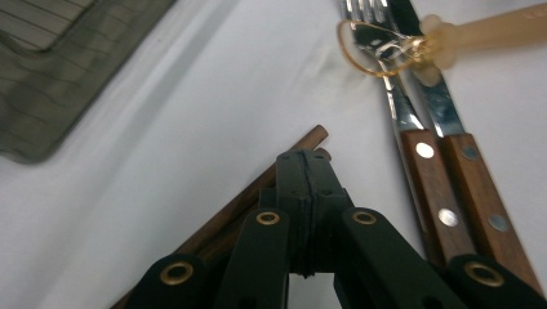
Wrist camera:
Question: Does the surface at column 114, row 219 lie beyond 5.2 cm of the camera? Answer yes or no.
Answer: yes

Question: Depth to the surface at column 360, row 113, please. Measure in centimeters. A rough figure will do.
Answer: 13 cm

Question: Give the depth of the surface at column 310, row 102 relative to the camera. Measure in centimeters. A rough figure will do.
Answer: 13 cm

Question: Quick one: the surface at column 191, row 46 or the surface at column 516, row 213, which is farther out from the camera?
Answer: the surface at column 191, row 46

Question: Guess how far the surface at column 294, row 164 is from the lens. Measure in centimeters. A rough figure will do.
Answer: 9 cm

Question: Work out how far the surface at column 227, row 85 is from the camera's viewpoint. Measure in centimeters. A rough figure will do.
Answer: 13 cm

